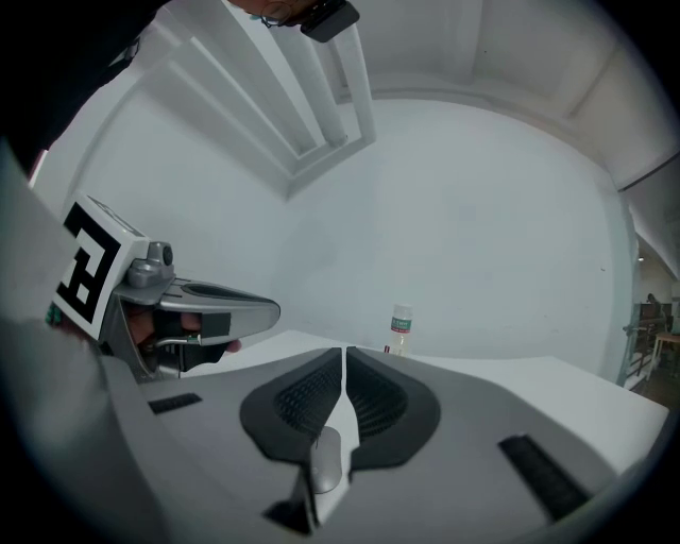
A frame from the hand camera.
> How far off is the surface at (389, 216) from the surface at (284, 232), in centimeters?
62.3 cm
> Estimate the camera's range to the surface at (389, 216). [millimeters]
778 mm
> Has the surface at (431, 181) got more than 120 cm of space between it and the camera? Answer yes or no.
no
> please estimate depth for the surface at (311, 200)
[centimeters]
92.1 cm
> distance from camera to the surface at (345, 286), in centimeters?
80.5 cm
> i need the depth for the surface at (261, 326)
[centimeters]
13.4 cm
